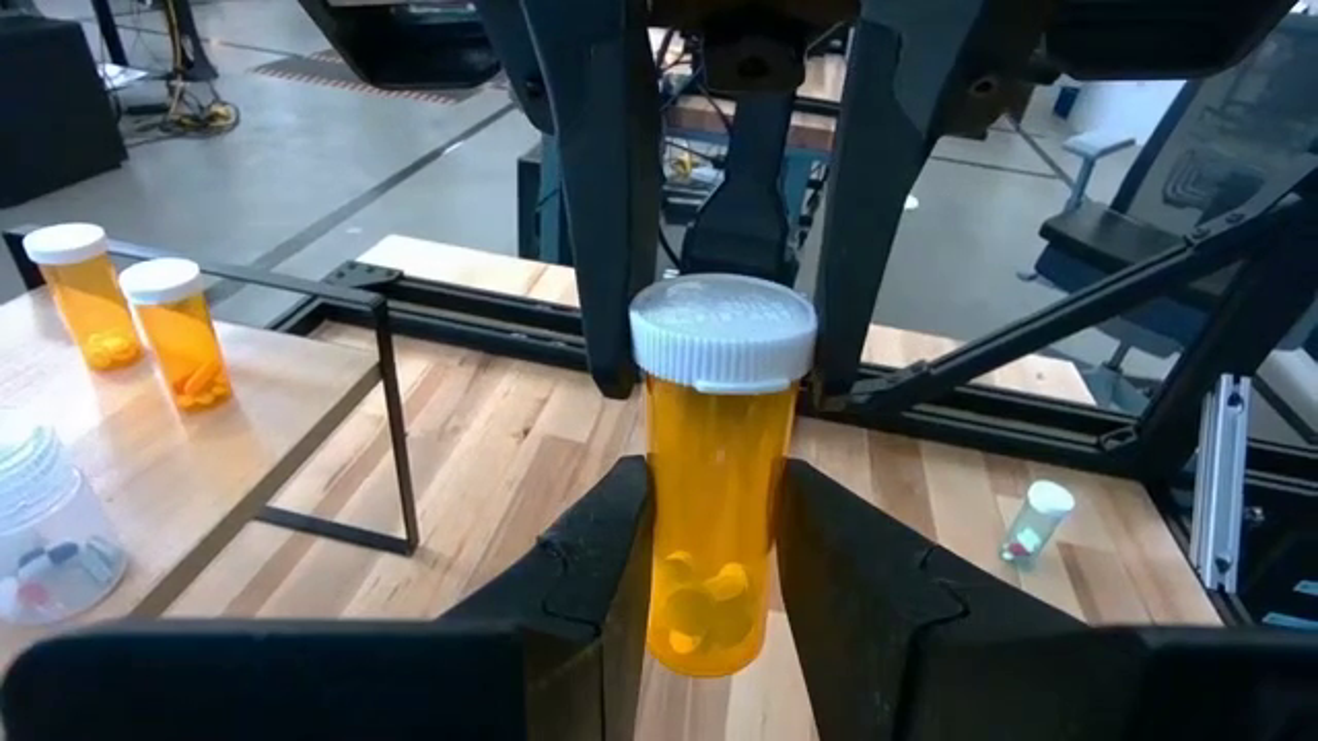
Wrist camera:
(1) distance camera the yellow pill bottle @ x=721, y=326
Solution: ~91 mm
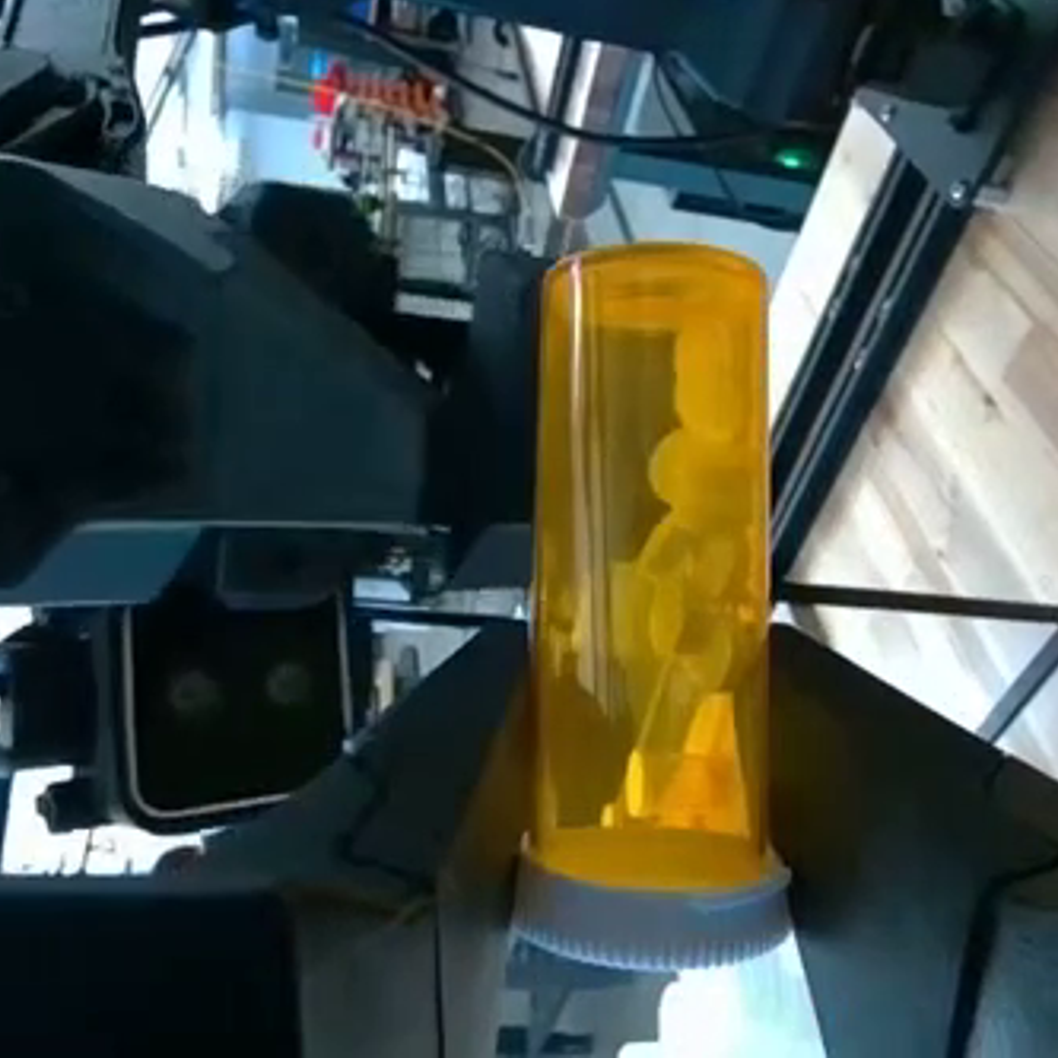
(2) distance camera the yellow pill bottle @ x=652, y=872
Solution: ~86 mm
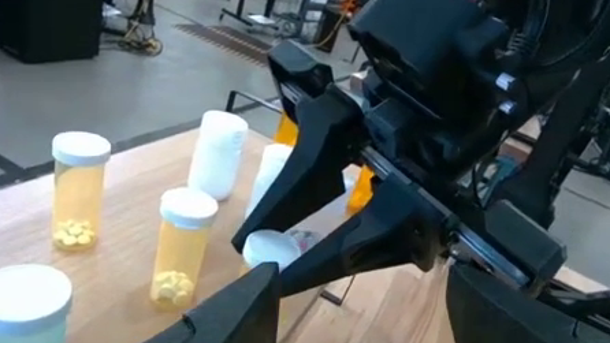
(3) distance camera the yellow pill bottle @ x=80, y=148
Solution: ~223 mm
